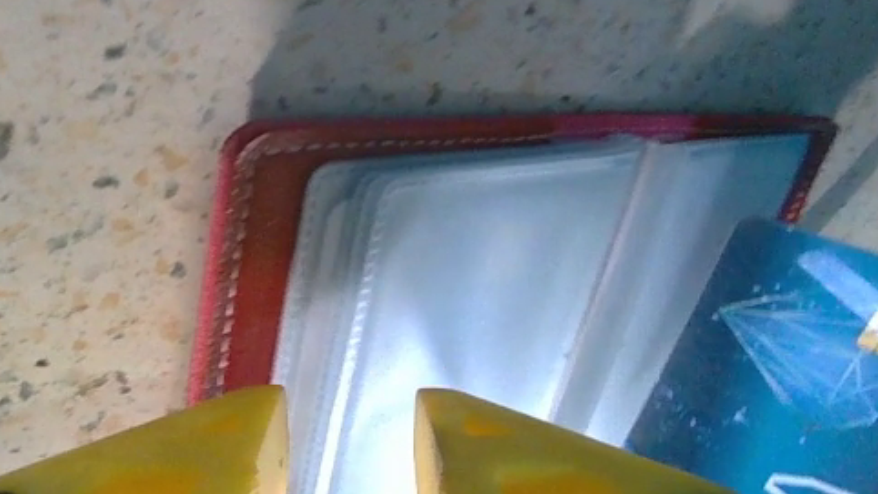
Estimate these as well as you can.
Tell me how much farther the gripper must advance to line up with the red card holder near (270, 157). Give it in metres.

0.011 metres.

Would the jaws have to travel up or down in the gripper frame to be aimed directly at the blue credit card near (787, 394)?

Down.

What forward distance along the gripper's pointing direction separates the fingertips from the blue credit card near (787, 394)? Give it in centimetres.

3.4 centimetres.

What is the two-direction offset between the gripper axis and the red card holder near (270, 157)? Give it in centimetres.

Left 1.0 centimetres, then up 3.4 centimetres.

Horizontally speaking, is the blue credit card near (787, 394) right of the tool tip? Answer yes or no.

Yes.

